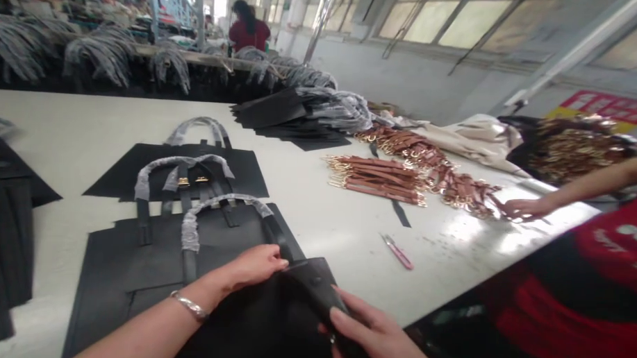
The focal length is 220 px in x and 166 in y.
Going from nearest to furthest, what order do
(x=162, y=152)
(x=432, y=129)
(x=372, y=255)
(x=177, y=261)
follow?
1. (x=177, y=261)
2. (x=372, y=255)
3. (x=162, y=152)
4. (x=432, y=129)

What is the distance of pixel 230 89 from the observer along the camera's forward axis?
154.9cm

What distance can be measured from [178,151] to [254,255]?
0.487 m

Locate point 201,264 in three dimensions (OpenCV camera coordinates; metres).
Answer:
(-0.198, 0.195, 0.344)

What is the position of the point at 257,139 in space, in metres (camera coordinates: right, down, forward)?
(-0.239, -0.206, 0.817)

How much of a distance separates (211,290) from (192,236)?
162 mm

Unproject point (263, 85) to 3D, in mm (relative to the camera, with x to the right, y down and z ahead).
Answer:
(-400, -896, 1504)

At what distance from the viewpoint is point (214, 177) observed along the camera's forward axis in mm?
516

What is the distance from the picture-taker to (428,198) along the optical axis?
770 mm

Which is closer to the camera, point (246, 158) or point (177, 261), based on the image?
point (177, 261)

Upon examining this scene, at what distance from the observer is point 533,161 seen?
1711 mm

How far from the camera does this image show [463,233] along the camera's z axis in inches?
25.97

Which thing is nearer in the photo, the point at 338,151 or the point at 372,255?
the point at 372,255

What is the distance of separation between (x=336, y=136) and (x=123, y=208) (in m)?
0.849

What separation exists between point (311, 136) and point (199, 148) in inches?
18.65

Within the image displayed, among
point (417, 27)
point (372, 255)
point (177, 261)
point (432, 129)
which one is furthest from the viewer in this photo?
point (417, 27)

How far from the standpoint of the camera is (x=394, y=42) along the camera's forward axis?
3.588 metres

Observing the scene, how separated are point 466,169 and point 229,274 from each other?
1260 millimetres

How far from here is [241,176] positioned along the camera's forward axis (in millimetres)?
576

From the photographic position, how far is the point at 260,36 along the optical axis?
2.477m

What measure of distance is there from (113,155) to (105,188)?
176mm

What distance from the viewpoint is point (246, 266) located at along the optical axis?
0.952 ft

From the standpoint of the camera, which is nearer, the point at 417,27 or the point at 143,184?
the point at 143,184
